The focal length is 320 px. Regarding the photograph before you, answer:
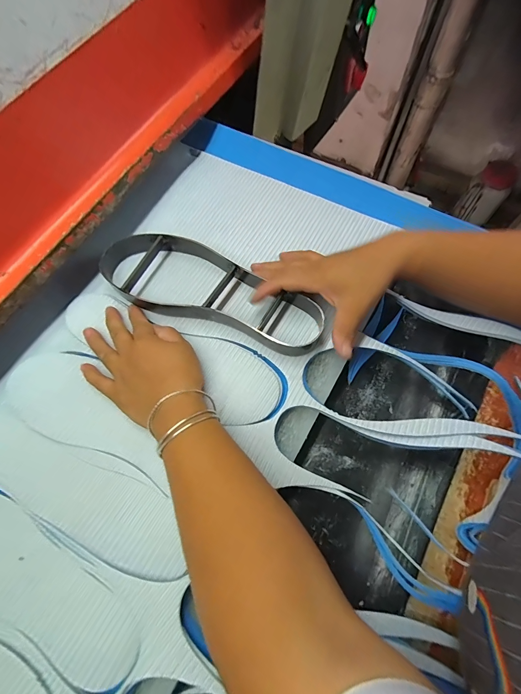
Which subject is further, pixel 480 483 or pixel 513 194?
pixel 513 194

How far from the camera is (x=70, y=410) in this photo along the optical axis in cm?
34.6

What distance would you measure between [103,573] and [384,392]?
0.342 metres

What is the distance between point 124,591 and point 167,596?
1.58 inches

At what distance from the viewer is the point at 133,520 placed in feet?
1.010

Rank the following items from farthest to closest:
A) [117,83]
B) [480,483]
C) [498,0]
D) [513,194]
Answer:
1. [513,194]
2. [498,0]
3. [117,83]
4. [480,483]

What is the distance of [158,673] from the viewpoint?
10.17 inches

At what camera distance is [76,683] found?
26.4 centimetres

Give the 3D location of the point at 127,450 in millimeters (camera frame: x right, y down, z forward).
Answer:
(-137, 106, 334)

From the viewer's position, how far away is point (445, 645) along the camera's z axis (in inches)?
9.50

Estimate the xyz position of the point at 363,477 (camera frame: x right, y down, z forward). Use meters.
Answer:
(0.113, 0.144, 0.358)

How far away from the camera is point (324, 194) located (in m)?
0.439

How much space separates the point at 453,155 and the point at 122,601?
80.98 inches

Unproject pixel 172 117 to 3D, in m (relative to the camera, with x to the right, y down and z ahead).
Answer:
(-0.109, -0.284, 0.401)

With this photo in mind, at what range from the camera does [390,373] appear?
402 mm

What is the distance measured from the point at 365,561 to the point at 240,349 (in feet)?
0.821

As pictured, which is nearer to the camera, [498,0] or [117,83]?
[117,83]

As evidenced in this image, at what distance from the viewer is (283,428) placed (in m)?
0.349

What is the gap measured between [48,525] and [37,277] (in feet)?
0.806

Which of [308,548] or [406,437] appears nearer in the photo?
[308,548]

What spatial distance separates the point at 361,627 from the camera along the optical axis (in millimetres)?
198

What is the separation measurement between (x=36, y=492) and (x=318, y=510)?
0.942 feet

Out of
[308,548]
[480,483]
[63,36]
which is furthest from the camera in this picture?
[480,483]
